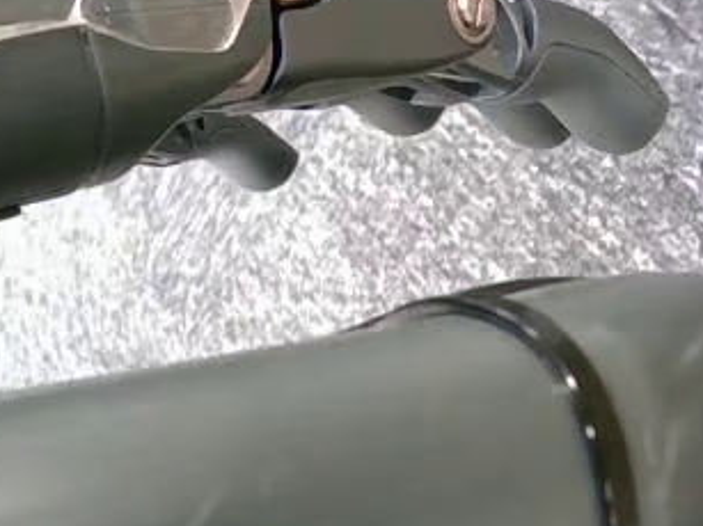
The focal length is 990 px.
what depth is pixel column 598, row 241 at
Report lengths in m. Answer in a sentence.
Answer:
Pixel column 598, row 241 appears at a camera distance of 0.678 meters.
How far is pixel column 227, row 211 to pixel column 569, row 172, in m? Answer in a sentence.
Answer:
The distance of pixel column 227, row 211 from pixel column 569, row 172 is about 0.362 meters.
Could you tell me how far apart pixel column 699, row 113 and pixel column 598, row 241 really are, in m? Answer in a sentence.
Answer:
The vector from pixel column 699, row 113 to pixel column 598, row 241 has a length of 0.106 meters.
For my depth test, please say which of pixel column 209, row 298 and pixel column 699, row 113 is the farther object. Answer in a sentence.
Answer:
Between pixel column 699, row 113 and pixel column 209, row 298, the one that lies farther from the camera is pixel column 209, row 298.
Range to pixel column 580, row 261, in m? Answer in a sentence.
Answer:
From the lens, pixel column 580, row 261 is about 0.685 meters away.
